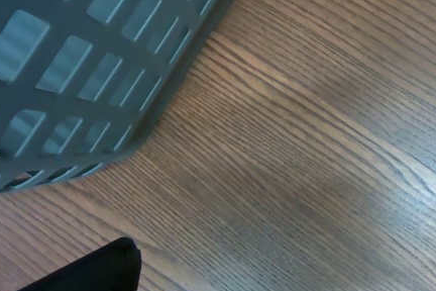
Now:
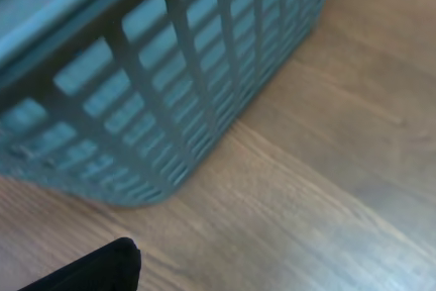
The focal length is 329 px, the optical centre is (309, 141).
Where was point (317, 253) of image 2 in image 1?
[337, 229]
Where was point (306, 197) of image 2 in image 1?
[321, 148]
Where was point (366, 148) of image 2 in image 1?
[418, 63]
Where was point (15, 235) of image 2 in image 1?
out of view
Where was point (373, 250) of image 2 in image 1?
[422, 225]
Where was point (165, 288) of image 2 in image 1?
[143, 271]
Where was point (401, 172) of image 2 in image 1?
out of view
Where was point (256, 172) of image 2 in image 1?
[247, 112]
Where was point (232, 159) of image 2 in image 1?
[211, 93]
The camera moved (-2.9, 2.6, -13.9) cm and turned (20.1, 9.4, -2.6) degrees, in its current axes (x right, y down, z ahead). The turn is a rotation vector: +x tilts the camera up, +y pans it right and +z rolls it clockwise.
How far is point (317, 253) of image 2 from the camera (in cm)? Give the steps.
Same point in image 1: (337, 229)
Lens distortion: small
Corrected for the turn = (337, 229) rotated by (-20.1, -9.4, 2.6) degrees = (275, 372)
Disparity in y = 372 − 253 = 119 px
Pixels from centre = 372 − 141 = 231 px
Depth = (focal length × move down − pixels from centre × move ahead) ÷ disparity = (329 × 2.6 − 231 × (-13.9)) ÷ 119 = (855.4 − (-3210.9)) ÷ 119 = 4066.3 ÷ 119 = 34.2 cm
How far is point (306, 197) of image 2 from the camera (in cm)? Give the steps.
Same point in image 1: (321, 148)
Lens distortion: small
Corrected for the turn = (321, 148) rotated by (-20.1, -9.4, 2.6) degrees = (262, 269)
Disparity in y = 269 − 197 = 72 px
Pixels from centre = 269 − 141 = 128 px
Depth = (focal length × move down − pixels from centre × move ahead) ÷ disparity = (329 × 2.6 − 128 × (-13.9)) ÷ 72 = (855.4 − (-1779.2)) ÷ 72 = 2634.6 ÷ 72 = 36.6 cm
